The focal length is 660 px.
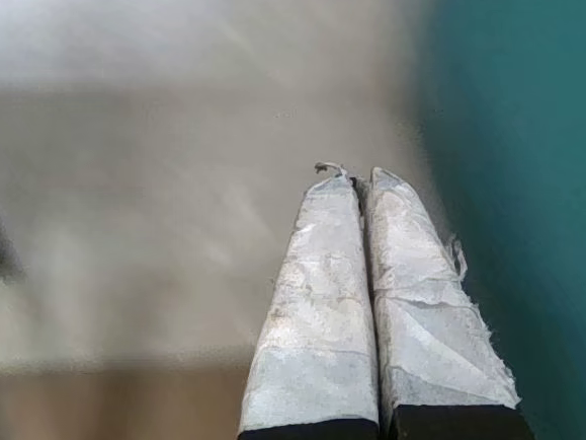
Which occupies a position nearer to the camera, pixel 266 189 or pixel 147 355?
pixel 147 355

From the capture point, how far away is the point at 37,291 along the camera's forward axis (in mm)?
862

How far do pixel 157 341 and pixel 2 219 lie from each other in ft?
1.000

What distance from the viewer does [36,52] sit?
3.853 feet

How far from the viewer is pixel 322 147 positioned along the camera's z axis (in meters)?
1.063

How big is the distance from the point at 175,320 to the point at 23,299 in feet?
0.654

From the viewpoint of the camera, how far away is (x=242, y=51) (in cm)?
120.7

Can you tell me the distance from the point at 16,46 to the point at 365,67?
0.628m

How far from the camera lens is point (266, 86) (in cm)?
114.9

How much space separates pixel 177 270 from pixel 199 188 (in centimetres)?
15.2

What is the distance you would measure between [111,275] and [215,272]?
138 millimetres

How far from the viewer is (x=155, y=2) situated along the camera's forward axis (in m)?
1.287

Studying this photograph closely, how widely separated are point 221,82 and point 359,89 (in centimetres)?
24.3

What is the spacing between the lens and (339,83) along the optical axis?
1.168m

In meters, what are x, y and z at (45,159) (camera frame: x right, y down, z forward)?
(-0.380, -0.092, 1.014)

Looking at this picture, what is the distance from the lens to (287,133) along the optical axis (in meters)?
1.080

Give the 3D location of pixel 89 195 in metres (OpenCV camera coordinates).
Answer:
(-0.300, -0.036, 0.974)

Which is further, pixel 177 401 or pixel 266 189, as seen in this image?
pixel 266 189

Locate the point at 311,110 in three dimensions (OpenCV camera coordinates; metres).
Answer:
(0.031, -0.185, 1.120)

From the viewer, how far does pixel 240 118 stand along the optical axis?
1097mm
